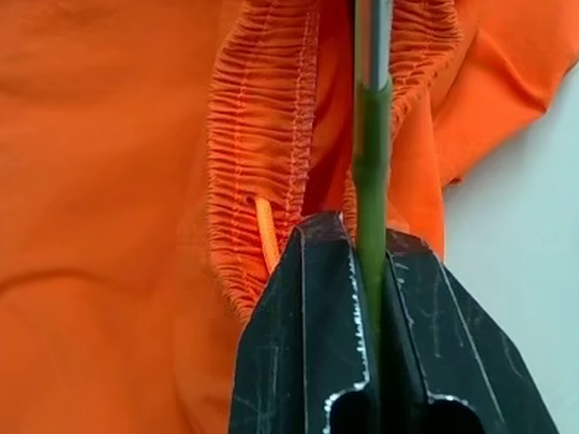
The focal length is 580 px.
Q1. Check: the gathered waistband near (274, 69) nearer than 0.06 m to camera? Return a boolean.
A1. false

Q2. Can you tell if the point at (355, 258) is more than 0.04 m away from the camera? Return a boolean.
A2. true

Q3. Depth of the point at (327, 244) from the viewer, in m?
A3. 0.075

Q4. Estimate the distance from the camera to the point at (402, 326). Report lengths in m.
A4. 0.065

